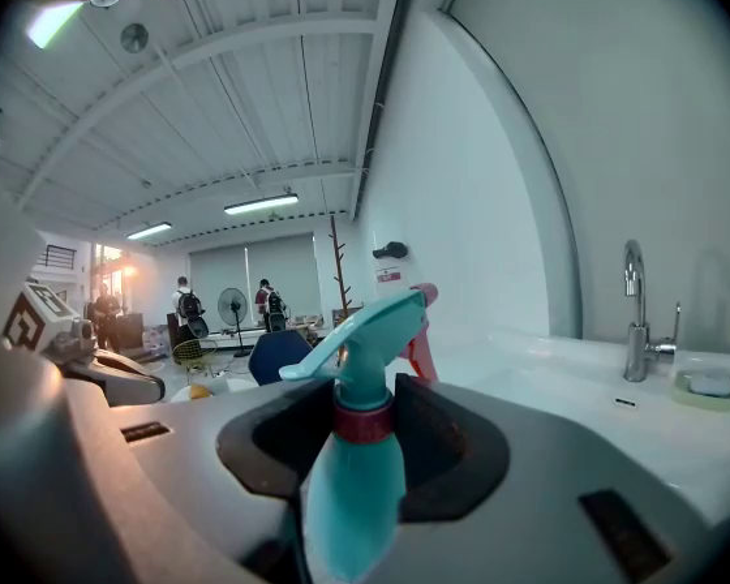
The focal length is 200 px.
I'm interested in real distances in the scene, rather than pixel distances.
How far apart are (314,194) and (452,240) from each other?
338.6cm

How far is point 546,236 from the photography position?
17.16 inches

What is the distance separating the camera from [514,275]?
0.552m

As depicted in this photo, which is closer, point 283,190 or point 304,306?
point 283,190

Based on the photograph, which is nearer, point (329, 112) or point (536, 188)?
point (536, 188)

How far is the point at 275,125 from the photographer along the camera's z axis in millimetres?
1659

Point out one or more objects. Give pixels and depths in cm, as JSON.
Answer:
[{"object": "red collar", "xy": [365, 421], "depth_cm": 8.9}]

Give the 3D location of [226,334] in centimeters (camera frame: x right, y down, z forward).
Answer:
(-337.5, 107.2, 422.4)

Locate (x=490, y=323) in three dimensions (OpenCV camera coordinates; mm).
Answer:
(499, 133, 701)

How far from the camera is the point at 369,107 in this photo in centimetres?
142.8

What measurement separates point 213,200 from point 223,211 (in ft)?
1.756

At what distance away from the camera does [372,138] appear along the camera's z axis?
2011 mm

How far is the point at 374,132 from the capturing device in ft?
6.284

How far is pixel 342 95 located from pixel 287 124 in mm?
700

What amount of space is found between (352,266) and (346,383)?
448.7cm

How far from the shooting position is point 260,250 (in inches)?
168.67

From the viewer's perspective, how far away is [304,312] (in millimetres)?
4513

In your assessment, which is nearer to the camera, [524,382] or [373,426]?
[373,426]
